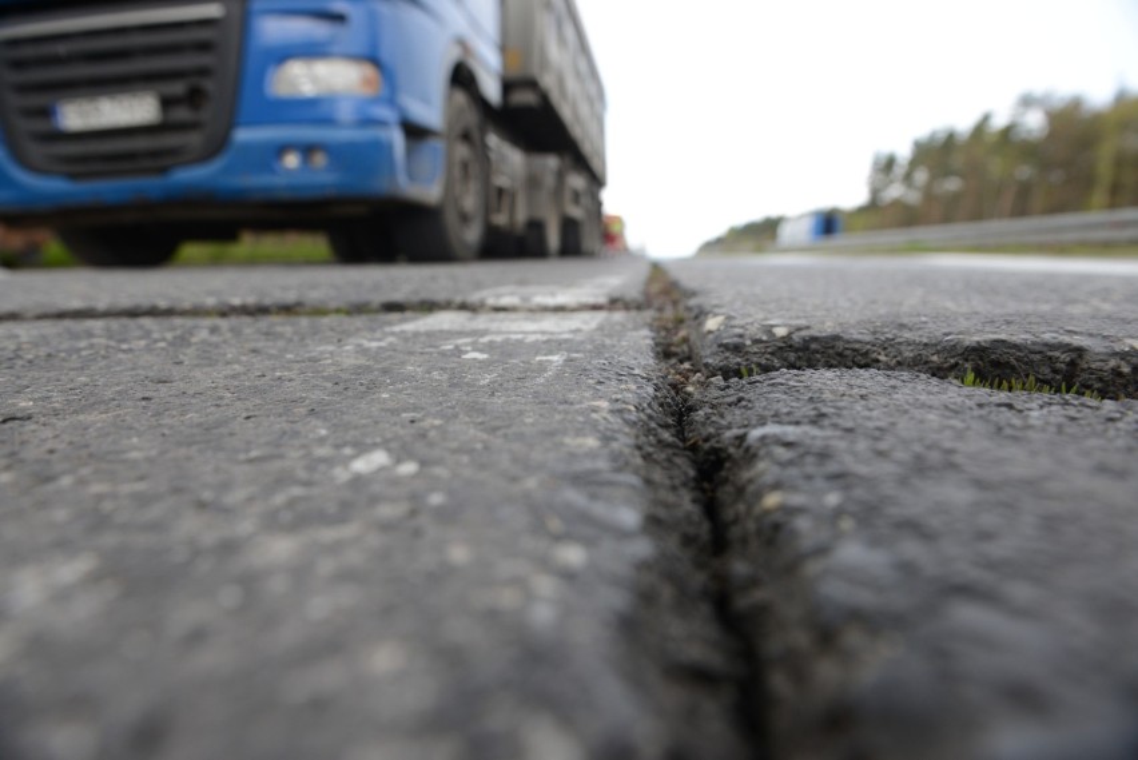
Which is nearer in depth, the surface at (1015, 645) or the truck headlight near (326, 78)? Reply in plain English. Of the surface at (1015, 645) and the truck headlight near (326, 78), the camera is closer to the surface at (1015, 645).
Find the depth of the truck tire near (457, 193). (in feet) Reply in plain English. The z-distance from the camera to the truck tire near (457, 193) is 15.5 ft.
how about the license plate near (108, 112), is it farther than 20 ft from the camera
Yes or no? No
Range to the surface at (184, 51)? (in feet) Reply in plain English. The camera sees the surface at (184, 51) at a depth of 11.9 ft.
